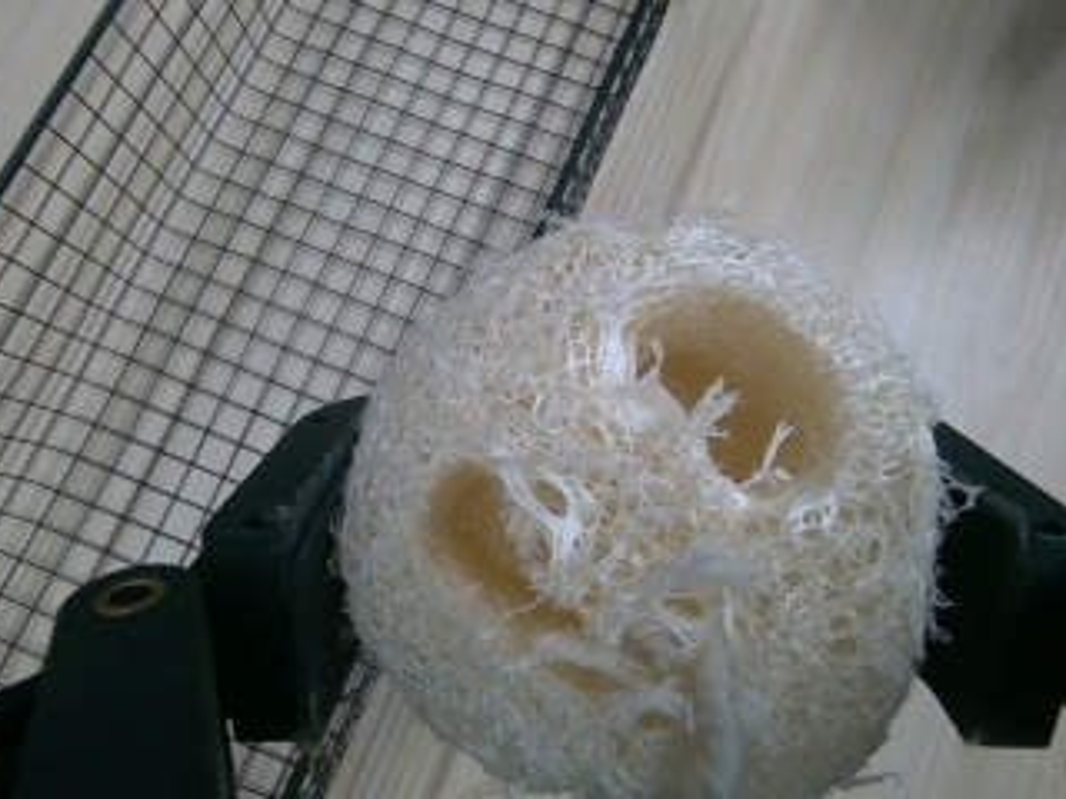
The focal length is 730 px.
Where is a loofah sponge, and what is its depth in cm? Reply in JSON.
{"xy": [644, 501], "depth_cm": 6.8}
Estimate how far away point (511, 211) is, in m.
0.283
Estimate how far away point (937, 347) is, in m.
0.275
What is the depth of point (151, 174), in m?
0.282
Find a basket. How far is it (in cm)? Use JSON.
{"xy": [281, 158], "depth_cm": 28.5}
